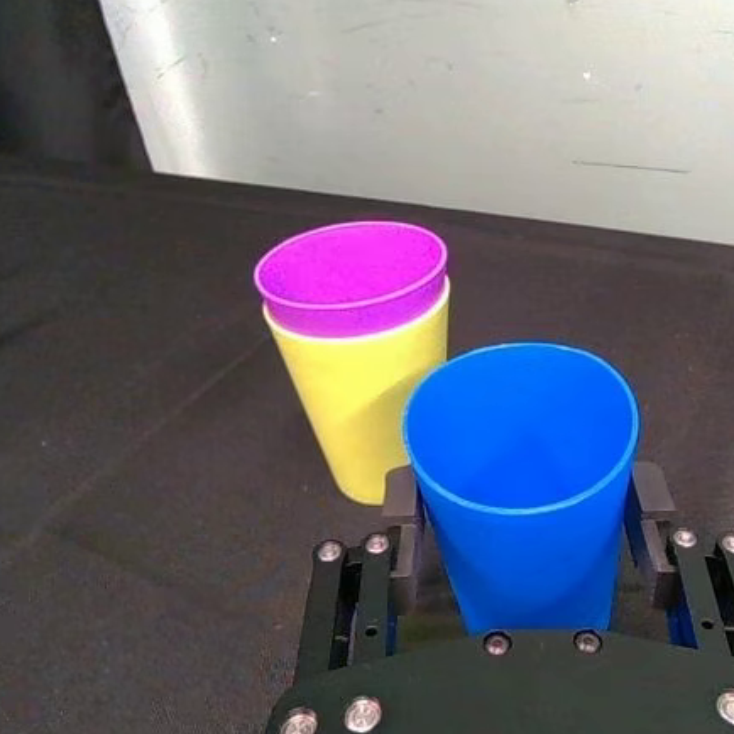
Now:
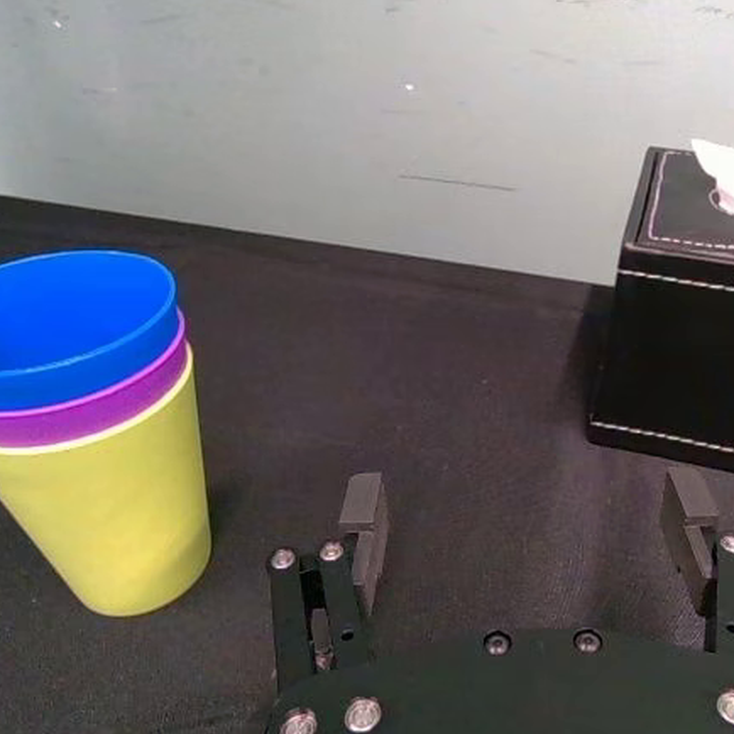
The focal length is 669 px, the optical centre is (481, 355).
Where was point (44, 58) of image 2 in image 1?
[261, 69]
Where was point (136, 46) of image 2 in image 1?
[337, 53]
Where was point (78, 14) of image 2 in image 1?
[291, 28]
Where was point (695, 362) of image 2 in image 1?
out of view
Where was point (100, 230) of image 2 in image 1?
[320, 208]
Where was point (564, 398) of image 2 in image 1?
out of view
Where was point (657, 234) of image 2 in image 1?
out of view
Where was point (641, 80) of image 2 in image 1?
out of view
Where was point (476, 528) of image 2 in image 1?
[679, 459]
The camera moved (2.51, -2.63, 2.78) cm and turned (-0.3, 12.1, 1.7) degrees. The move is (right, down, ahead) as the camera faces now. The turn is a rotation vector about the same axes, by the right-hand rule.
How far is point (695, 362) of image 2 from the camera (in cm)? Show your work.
In image 1: out of view, so can't triangulate
Estimated depth ≈ 25.7 cm
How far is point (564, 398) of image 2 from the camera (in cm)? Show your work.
In image 1: out of view, so can't triangulate
Estimated depth ≈ 32.0 cm
